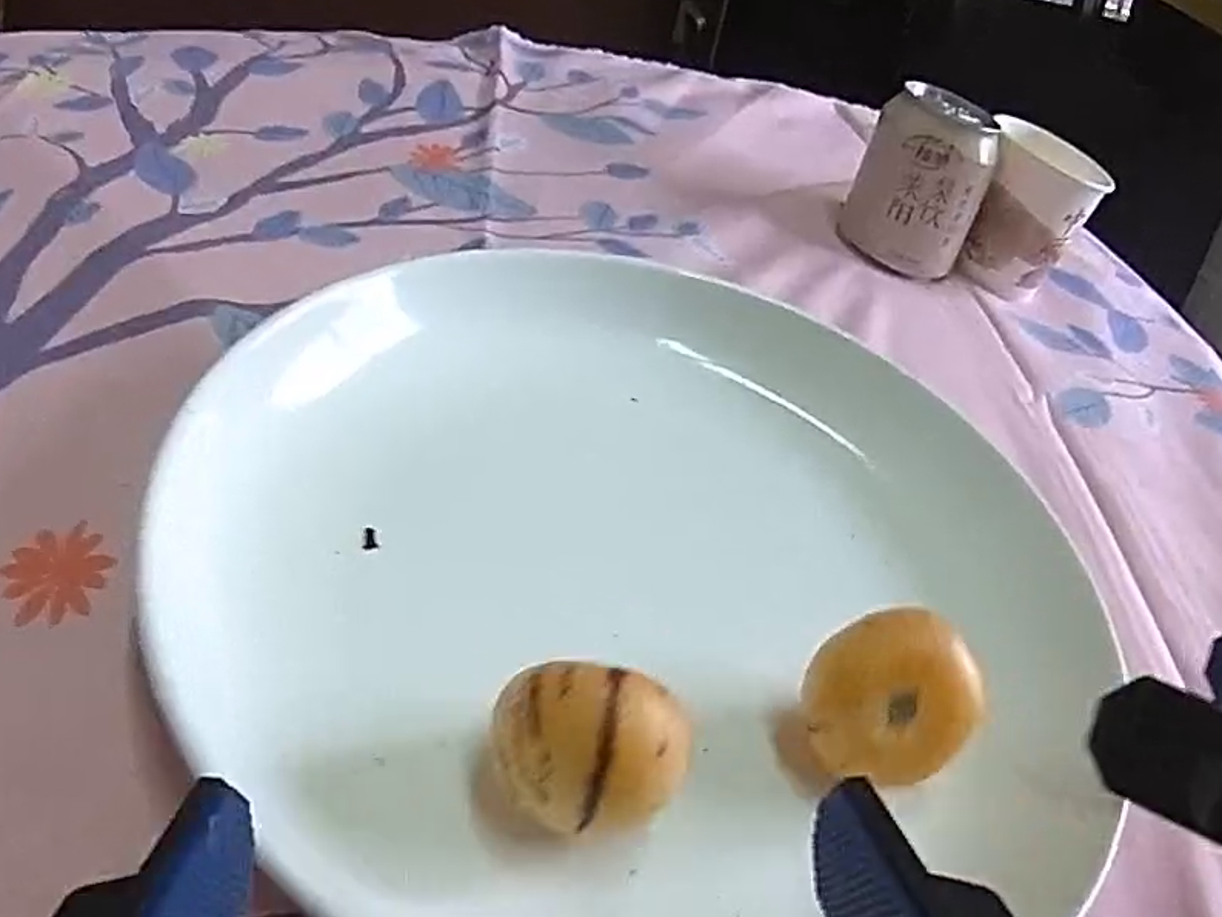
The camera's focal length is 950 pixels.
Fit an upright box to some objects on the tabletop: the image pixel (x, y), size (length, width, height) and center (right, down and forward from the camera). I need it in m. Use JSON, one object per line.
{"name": "yellow tomato", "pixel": [894, 694], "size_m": [0.040, 0.032, 0.041], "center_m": [0.066, 0.061, 0.220]}

